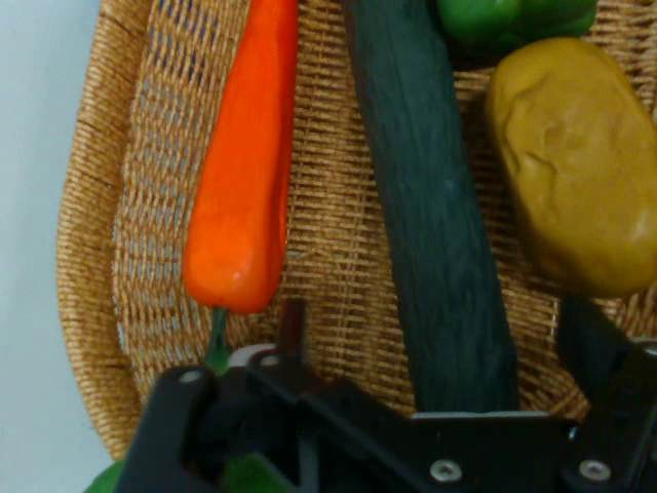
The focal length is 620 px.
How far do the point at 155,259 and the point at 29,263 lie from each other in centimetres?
11.9

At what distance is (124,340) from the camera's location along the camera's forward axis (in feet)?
0.857

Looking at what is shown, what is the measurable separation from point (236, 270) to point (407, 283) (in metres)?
0.074

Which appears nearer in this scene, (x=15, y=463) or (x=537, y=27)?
(x=537, y=27)

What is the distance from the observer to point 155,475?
101mm

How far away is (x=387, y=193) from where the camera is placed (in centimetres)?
22.7

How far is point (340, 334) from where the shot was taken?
0.276 meters

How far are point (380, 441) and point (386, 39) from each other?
17.3 centimetres

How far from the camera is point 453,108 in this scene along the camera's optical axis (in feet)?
0.755

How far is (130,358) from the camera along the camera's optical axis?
0.853 feet

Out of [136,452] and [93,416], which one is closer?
[136,452]

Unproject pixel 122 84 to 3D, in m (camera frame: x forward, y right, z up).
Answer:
(0.266, -0.088, 0.069)

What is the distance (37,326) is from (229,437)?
0.840 ft

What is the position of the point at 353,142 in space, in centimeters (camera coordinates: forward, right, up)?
(29.0, 1.1, 4.8)

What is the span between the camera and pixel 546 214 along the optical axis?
20.2 centimetres

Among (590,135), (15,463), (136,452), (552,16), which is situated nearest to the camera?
(136,452)

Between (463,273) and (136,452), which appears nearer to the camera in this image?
(136,452)

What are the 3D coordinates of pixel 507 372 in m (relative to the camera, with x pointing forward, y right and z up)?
(0.199, 0.057, -0.040)

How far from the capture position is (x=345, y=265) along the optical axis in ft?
0.922

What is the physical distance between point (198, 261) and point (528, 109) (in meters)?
0.136

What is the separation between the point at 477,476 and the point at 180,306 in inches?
8.35

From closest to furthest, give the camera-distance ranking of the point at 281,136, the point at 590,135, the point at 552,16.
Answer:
1. the point at 590,135
2. the point at 552,16
3. the point at 281,136

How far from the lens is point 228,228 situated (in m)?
0.251
